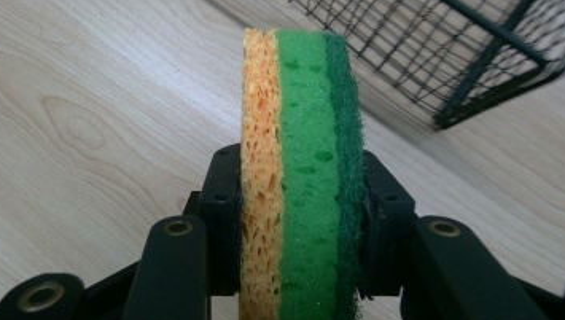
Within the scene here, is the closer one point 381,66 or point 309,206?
point 309,206

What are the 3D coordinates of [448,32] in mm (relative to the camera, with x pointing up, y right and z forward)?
(74, 96, 205)

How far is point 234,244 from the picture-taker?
75 millimetres

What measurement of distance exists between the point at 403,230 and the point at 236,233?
0.118 ft

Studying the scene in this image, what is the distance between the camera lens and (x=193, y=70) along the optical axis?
0.196 meters

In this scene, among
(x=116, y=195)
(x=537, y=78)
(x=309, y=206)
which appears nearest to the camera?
(x=309, y=206)

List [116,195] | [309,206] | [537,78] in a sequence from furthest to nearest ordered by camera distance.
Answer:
[116,195] → [537,78] → [309,206]

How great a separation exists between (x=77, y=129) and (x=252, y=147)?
156 mm

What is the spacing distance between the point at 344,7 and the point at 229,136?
102mm

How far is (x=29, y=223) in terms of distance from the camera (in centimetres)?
17.8

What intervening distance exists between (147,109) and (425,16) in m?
0.171

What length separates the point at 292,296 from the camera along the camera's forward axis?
7.2cm

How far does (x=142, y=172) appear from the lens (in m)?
0.185

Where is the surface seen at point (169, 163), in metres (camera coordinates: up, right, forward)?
(-0.002, -0.062, 0.187)

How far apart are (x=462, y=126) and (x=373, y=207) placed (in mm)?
145

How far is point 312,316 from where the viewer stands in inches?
2.84

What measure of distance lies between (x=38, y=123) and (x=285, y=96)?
0.179 metres

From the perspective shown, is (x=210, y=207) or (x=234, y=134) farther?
(x=234, y=134)

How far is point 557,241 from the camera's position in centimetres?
18.8

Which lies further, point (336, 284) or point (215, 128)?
point (215, 128)

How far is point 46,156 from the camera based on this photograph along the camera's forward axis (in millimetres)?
184

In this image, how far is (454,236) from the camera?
0.233ft

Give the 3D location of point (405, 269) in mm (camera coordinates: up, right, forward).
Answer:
(-23, 26, 76)
